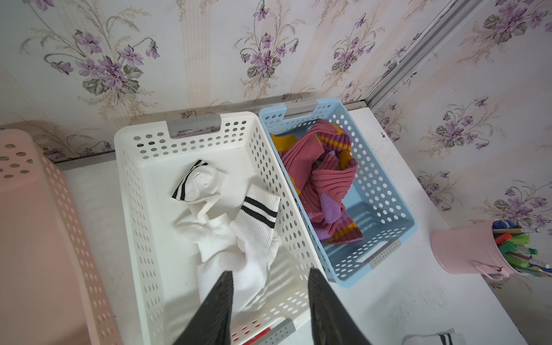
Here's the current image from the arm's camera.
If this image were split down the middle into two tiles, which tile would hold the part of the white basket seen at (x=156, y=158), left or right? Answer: left
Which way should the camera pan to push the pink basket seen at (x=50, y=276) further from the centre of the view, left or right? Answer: right
